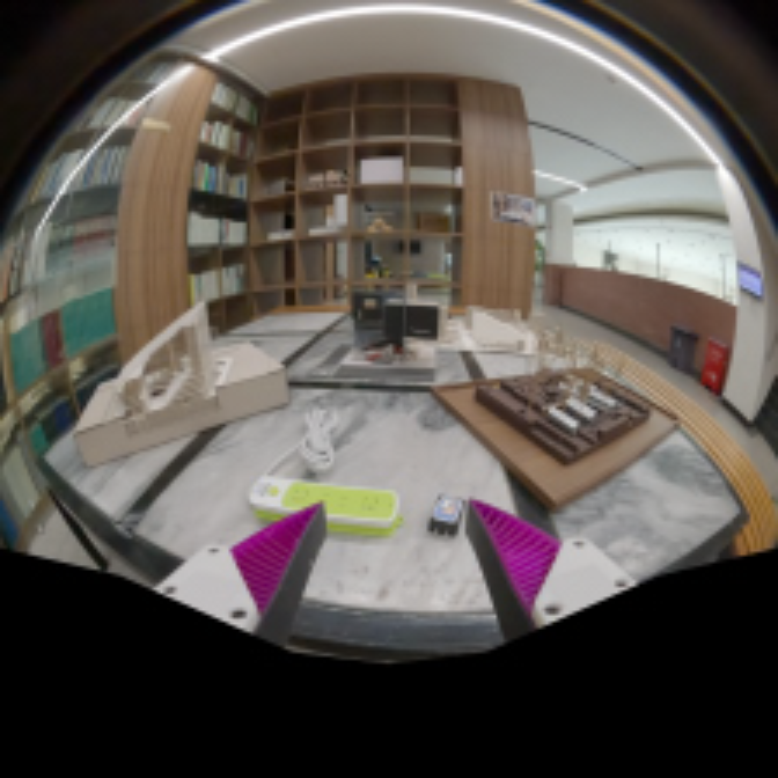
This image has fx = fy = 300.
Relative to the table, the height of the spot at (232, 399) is 49 mm.
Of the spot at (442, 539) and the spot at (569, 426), the spot at (442, 539) is lower.
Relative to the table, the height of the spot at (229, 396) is 58 mm.
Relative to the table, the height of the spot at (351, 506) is 30 mm.
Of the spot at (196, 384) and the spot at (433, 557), the spot at (433, 557) is lower.
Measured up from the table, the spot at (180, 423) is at 31 mm.
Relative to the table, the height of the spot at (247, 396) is 46 mm.
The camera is 304 mm above the table.
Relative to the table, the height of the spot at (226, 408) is 33 mm.
